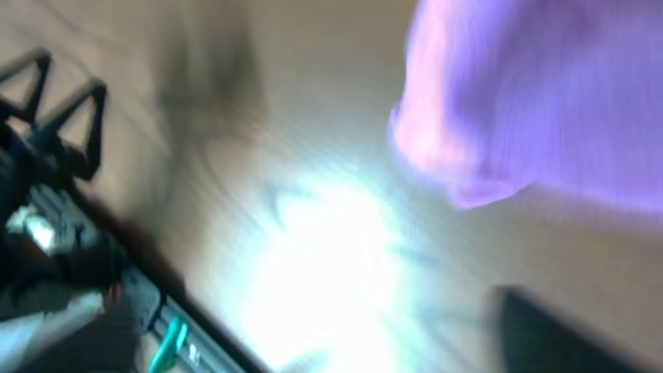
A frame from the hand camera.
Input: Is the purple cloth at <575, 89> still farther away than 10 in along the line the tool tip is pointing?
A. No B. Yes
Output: A.
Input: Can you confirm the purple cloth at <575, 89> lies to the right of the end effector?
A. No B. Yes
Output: B.
